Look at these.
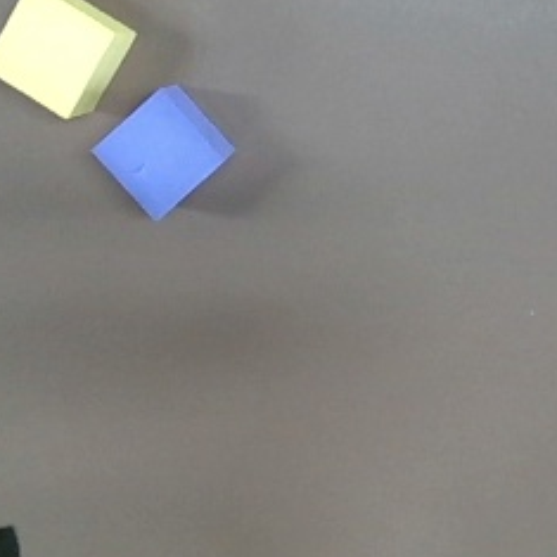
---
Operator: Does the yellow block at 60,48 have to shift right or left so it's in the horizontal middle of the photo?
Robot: right
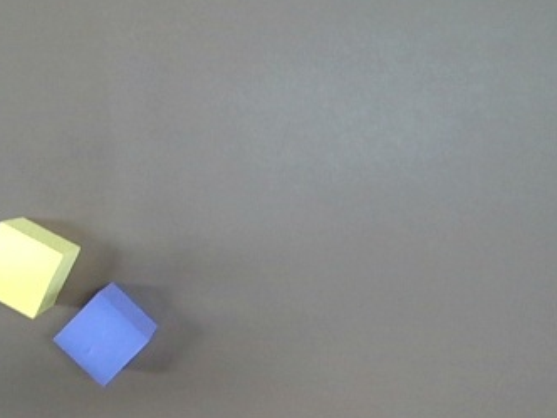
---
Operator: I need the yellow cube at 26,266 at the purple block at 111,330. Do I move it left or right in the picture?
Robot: right
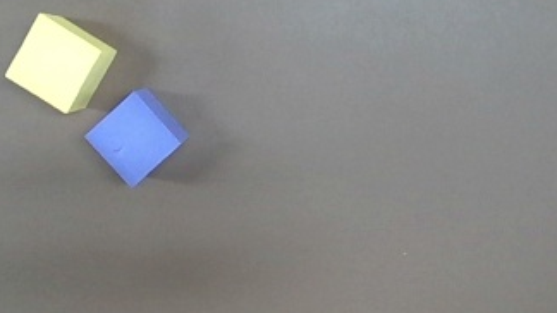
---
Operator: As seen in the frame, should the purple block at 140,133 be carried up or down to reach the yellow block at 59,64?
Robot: up
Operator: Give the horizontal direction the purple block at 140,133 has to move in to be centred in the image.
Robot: right
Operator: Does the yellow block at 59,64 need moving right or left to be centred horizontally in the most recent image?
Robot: right
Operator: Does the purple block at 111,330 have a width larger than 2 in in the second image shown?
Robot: yep
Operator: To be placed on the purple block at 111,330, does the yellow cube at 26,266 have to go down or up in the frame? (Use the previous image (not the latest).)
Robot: down
